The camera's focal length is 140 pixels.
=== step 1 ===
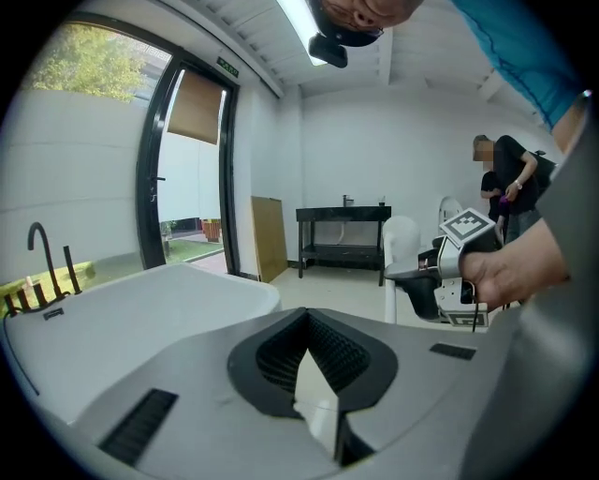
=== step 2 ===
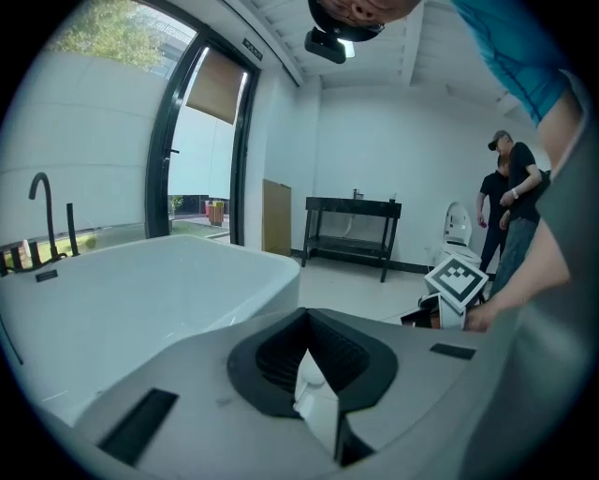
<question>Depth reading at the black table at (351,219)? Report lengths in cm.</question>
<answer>175</answer>
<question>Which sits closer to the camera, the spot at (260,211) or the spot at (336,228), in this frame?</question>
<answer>spot at (260,211)</answer>
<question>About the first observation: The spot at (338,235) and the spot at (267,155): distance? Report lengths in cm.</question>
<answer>148</answer>
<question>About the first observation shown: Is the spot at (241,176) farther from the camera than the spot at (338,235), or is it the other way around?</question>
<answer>spot at (338,235)</answer>
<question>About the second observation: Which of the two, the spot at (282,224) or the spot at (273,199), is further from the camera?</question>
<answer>spot at (282,224)</answer>
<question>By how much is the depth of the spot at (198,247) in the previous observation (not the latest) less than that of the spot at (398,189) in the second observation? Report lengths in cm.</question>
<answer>34</answer>
